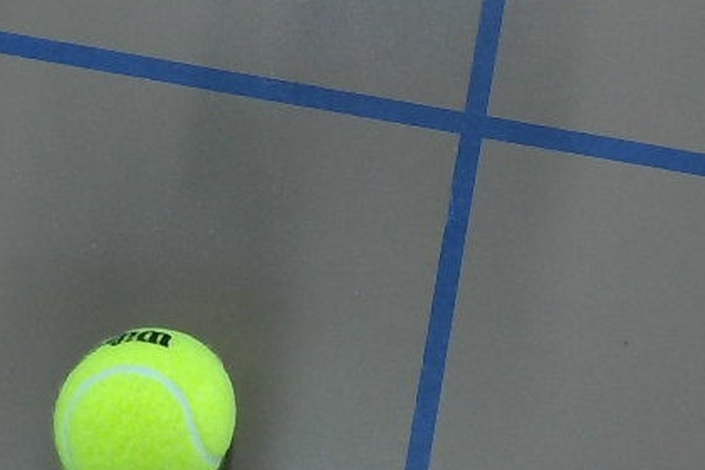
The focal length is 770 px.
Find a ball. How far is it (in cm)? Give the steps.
Position in the image: (145, 412)
Opposite edges: (61, 461), (228, 378)
Span in the image = √((228 − 61)² + (461 − 378)²) = 186 px
True span ≈ 6.7 cm
Depth = focal length × true span ÷ span in the image = 770 × 6.7 ÷ 186 = 27.7 cm
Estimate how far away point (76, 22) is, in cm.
35.5
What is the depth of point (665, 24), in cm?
35.6
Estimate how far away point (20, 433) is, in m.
0.341
